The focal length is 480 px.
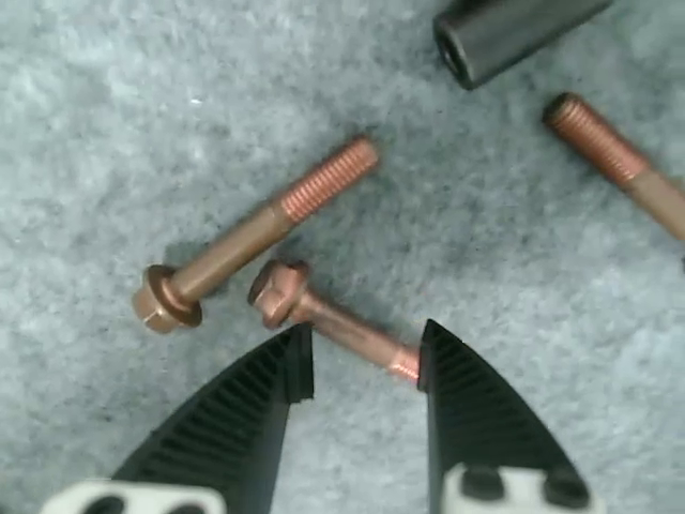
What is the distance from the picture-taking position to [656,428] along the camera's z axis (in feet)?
0.56

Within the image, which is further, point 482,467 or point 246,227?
point 246,227

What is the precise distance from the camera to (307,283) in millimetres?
132

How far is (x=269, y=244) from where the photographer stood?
0.13 meters

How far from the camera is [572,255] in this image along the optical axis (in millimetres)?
142

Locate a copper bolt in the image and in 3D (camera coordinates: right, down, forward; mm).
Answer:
[325,319], at (-4, 17, 134)

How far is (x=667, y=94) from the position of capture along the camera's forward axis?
124mm

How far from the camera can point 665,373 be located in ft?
0.53

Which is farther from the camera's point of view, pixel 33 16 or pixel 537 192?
pixel 537 192

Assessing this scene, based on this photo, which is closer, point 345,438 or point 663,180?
point 663,180

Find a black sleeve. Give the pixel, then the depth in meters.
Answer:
(515,31), 0.102 meters

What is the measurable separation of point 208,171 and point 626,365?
0.473 feet

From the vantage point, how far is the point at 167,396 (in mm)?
157

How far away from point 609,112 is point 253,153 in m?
0.09

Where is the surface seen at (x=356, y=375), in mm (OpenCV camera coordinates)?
(5, 38, 156)

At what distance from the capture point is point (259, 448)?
0.293 feet

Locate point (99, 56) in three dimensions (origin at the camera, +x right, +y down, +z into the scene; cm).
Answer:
(-5.8, -4.8, 11.6)

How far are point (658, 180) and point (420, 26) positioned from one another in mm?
72

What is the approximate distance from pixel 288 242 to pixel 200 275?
2.6 cm
